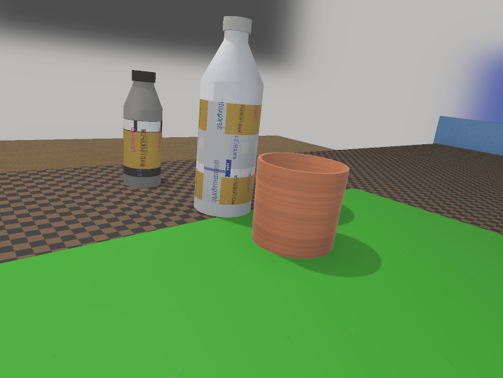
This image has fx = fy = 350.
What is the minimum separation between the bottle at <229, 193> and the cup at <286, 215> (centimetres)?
3 centimeters
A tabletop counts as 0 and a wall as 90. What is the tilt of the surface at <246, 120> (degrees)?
90 deg
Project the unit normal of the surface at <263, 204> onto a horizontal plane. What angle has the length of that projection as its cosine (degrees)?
2 deg
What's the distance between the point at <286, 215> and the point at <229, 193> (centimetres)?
10 centimeters
